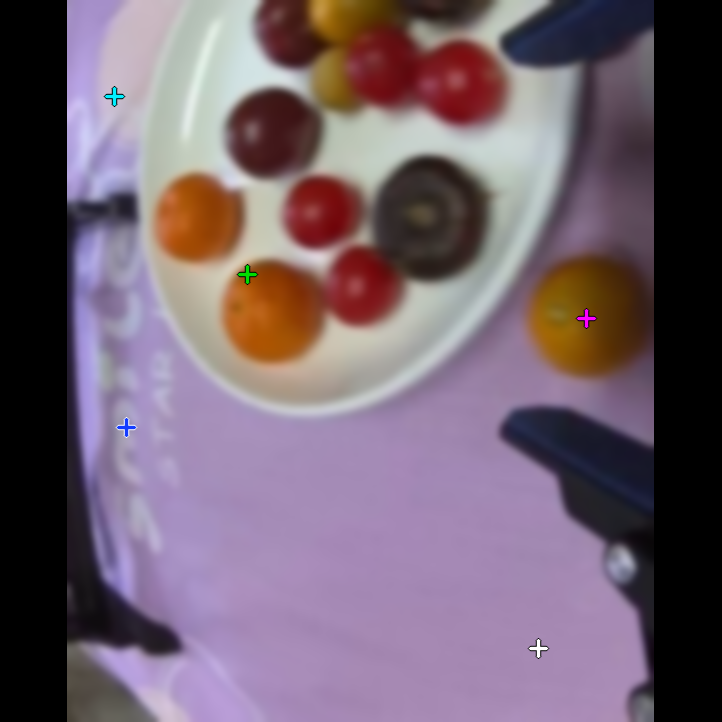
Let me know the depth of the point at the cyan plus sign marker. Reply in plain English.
Along the camera's viewing axis, the point at the cyan plus sign marker is 365mm out.
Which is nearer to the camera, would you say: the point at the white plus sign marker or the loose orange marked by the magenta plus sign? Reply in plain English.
Of the point at the white plus sign marker and the loose orange marked by the magenta plus sign, nearest the camera position is the loose orange marked by the magenta plus sign.
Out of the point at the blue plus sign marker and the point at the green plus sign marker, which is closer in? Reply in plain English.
Looking at the point at the blue plus sign marker and the point at the green plus sign marker, what sits nearer the lens is the point at the green plus sign marker.
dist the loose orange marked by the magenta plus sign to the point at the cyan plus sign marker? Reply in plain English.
The actual distance between the loose orange marked by the magenta plus sign and the point at the cyan plus sign marker is close to 388mm.
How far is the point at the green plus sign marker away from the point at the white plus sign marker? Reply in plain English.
A straight line from the point at the green plus sign marker to the point at the white plus sign marker would be 196mm long.
